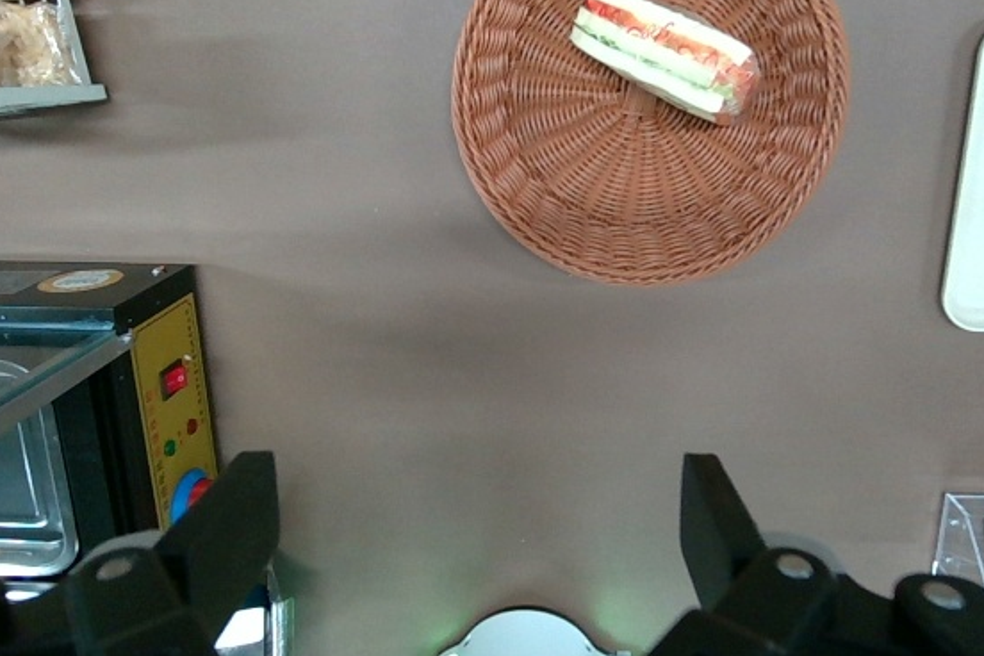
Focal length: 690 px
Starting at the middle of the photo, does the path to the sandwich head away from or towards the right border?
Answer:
towards
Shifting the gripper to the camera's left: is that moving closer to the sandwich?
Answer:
no
